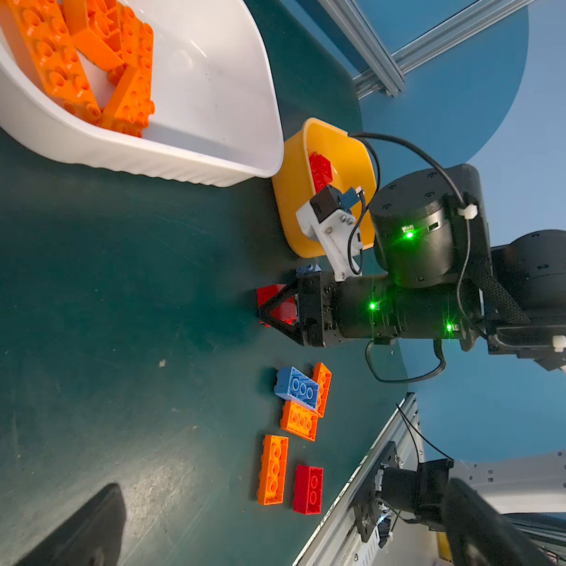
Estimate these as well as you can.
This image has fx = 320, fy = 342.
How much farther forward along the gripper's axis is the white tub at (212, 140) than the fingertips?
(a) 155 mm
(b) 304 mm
(b) 304 mm
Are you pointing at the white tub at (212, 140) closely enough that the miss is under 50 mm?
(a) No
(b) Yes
(a) No
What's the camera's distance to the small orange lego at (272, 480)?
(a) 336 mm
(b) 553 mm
(a) 336 mm
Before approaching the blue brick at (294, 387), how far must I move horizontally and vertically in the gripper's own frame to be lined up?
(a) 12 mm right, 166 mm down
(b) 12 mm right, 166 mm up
(a) 12 mm right, 166 mm down
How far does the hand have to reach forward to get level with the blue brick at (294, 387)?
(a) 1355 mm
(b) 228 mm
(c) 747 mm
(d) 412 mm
(b) 228 mm
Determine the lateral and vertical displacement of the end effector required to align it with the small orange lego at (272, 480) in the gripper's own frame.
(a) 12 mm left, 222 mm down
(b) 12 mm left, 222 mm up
(a) 12 mm left, 222 mm down
